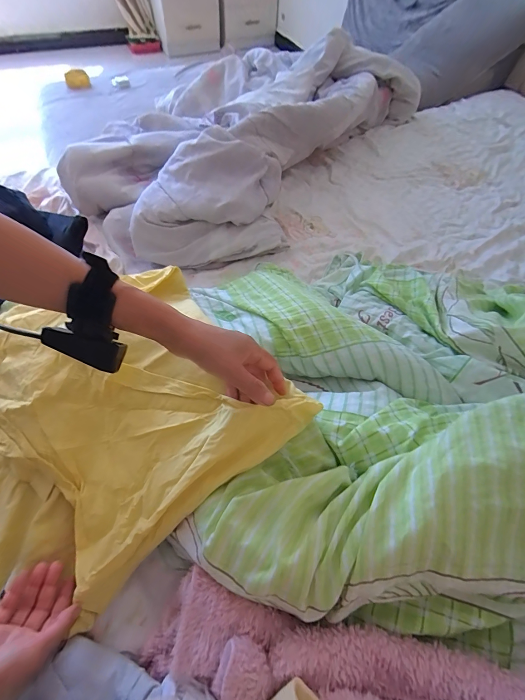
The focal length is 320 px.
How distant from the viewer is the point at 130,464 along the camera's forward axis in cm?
38.9

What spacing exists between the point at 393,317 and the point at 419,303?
7.2 centimetres

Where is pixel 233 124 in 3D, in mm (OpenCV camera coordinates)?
(-67, -520, 760)

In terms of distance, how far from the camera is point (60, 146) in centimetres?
125.2

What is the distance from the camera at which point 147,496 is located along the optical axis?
0.367 metres

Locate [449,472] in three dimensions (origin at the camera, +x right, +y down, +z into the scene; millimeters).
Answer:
(179, 118, 312)

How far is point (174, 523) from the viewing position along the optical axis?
35.6 centimetres

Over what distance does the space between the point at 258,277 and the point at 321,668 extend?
0.541 metres

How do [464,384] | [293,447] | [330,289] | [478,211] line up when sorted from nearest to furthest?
[293,447], [464,384], [330,289], [478,211]

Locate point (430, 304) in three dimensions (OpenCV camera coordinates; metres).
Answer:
(0.278, -0.075, 0.548)

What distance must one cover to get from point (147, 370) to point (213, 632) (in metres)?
0.289

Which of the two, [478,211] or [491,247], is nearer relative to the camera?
[491,247]

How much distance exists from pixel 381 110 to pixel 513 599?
4.526 feet

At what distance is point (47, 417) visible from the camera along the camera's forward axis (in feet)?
1.273

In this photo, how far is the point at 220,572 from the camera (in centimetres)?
31.5

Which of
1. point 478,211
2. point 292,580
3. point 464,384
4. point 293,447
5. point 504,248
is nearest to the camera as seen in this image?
point 292,580

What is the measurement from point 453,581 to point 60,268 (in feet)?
1.445

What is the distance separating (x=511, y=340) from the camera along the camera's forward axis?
449mm

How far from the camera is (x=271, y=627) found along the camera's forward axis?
0.315m

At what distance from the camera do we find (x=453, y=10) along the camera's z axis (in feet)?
4.140

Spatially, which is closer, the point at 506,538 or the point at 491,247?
the point at 506,538

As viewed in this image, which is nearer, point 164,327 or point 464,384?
point 164,327

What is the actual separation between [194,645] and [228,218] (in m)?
0.683
